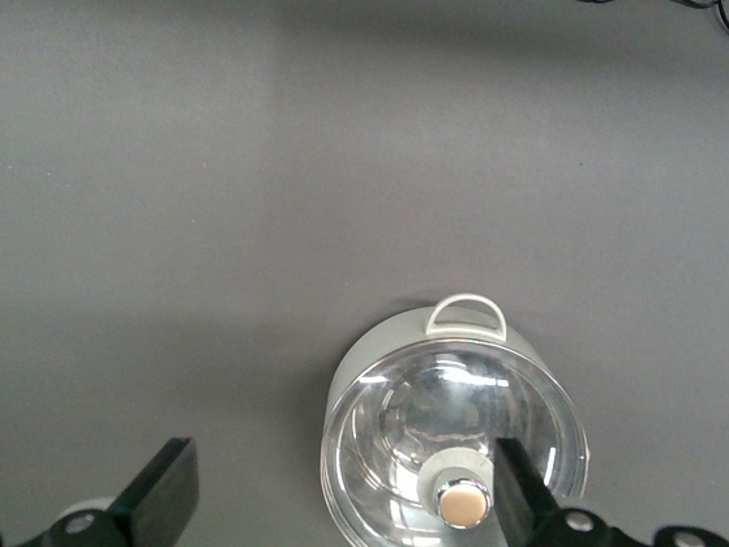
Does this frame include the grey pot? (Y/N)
Y
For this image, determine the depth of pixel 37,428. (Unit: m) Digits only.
0.595
